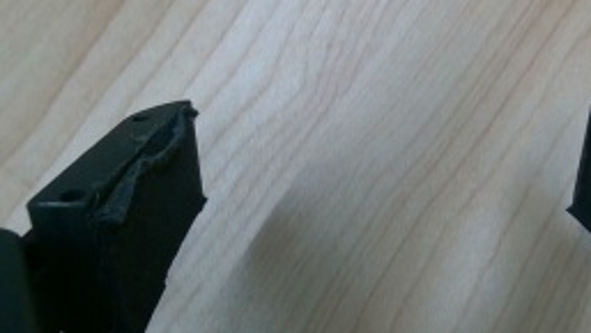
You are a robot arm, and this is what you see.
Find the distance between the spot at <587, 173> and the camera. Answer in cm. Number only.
8.7
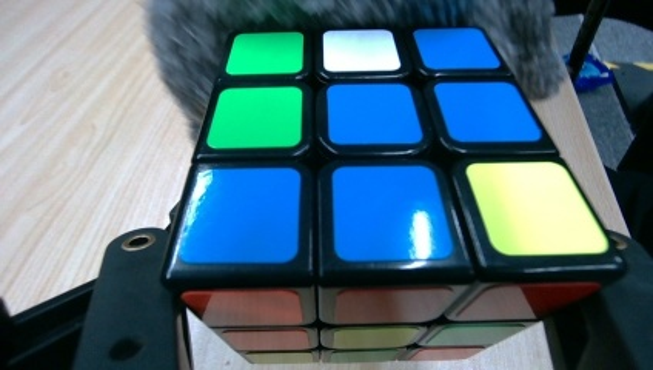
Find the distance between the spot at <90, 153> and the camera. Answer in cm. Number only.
23.9
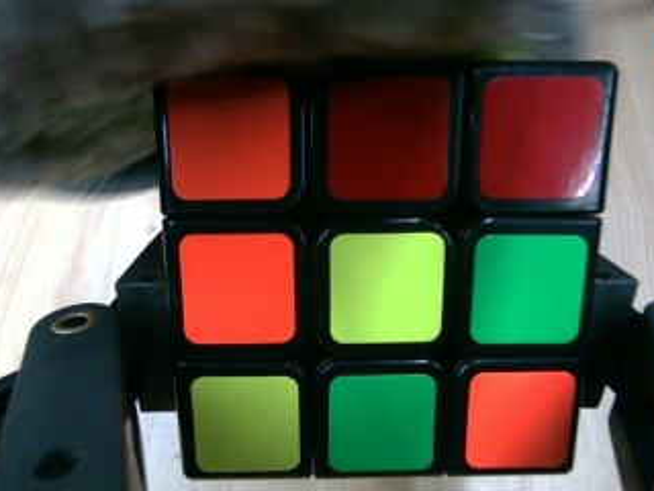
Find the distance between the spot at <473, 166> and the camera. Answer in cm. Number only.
6.6
